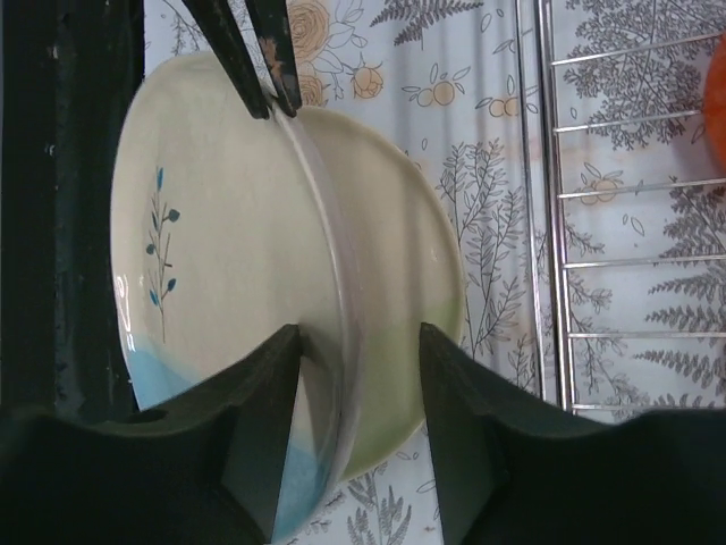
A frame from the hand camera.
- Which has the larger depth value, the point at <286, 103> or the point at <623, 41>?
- The point at <623, 41>.
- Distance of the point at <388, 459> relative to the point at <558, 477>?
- About 19.9 cm.
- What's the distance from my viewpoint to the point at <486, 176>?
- About 22.6 cm.
